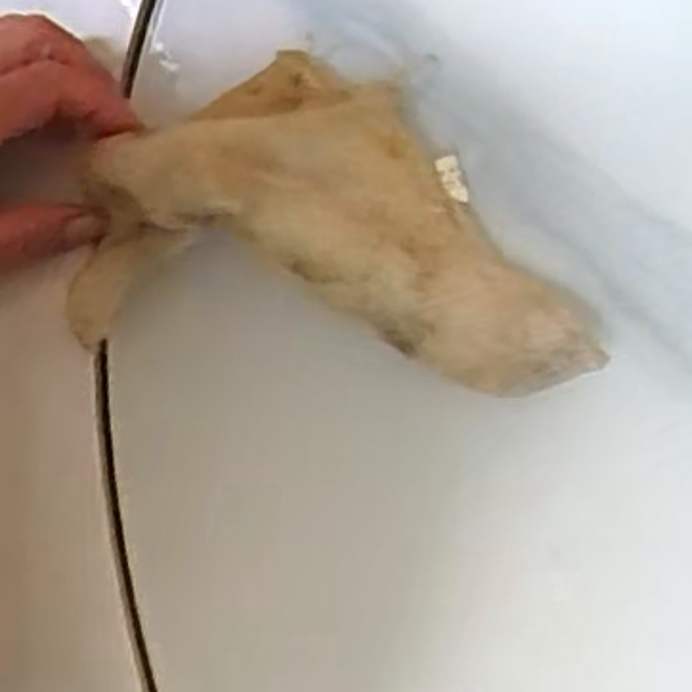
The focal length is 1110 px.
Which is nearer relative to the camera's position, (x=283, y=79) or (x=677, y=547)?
(x=677, y=547)

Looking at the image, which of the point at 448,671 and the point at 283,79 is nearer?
the point at 448,671

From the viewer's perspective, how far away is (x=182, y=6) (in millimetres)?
470

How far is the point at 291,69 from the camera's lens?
0.429m

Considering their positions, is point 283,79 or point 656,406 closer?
point 656,406

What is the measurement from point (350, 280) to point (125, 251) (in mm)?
85

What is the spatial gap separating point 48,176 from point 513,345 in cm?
17.6

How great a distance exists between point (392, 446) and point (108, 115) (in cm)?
15.7

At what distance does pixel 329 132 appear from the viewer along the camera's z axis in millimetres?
389

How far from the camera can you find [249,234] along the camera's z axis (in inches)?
14.41

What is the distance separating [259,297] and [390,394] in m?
0.058

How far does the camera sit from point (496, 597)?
0.379 meters

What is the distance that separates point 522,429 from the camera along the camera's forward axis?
0.384 meters

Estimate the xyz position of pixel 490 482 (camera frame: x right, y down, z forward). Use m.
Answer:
(0.050, 0.046, 0.384)

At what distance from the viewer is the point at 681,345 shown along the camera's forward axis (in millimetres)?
395

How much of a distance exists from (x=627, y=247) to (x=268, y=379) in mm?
143

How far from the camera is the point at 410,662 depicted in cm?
37.8

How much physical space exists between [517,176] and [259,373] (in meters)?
0.126

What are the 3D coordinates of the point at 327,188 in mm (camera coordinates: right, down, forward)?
(-6, -55, 380)

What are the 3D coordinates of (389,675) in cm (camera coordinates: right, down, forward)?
(1.5, 10.7, 37.8)

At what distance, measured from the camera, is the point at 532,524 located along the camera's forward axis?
0.380m
